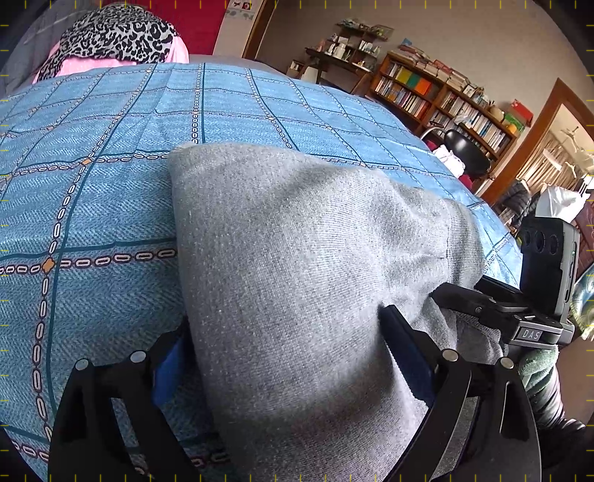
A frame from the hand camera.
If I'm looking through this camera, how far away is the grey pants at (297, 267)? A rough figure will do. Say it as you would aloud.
eight centimetres
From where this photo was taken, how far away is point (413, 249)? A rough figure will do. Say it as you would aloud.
thirteen centimetres
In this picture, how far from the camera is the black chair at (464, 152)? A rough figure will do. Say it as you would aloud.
one hundred twenty-five centimetres
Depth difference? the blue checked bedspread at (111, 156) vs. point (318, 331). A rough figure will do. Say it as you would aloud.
ten centimetres
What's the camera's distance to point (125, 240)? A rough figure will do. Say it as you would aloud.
thirteen centimetres
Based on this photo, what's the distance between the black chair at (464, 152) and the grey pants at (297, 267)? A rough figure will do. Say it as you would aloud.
one hundred eighty-five centimetres
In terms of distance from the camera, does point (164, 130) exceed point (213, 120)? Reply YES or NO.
NO
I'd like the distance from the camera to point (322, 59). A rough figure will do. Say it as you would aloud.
two hundred sixty centimetres
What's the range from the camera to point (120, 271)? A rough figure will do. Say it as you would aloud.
eleven centimetres
